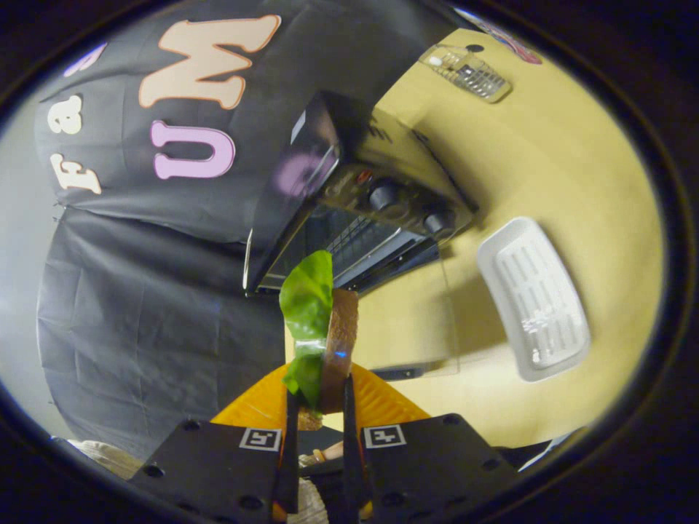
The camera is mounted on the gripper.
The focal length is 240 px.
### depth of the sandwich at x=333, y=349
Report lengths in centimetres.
In this image, the depth of the sandwich at x=333, y=349 is roughly 11.3 centimetres.

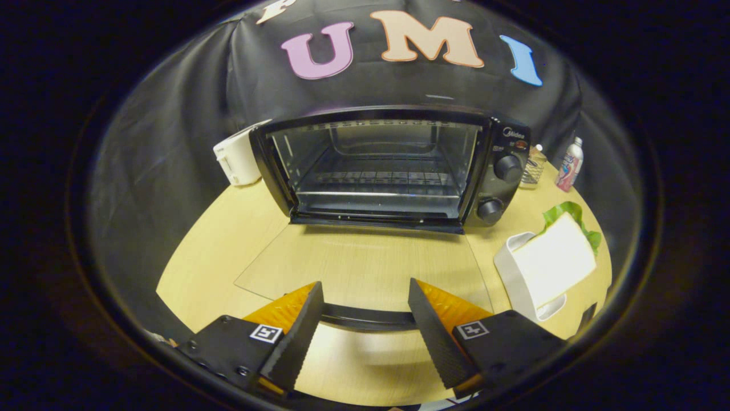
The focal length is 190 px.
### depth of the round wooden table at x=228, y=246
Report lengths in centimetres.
In this image, the depth of the round wooden table at x=228, y=246 is roughly 27.6 centimetres.

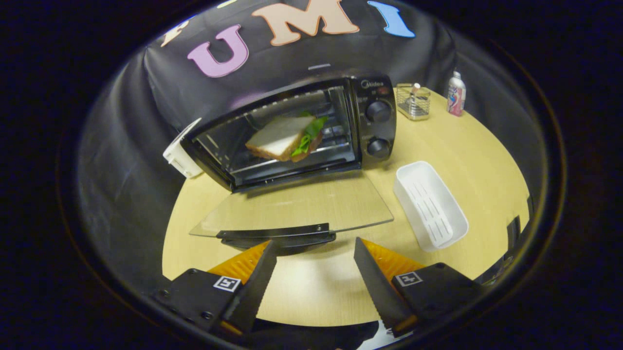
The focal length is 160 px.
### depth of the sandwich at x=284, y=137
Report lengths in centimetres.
In this image, the depth of the sandwich at x=284, y=137 is roughly 27.0 centimetres.

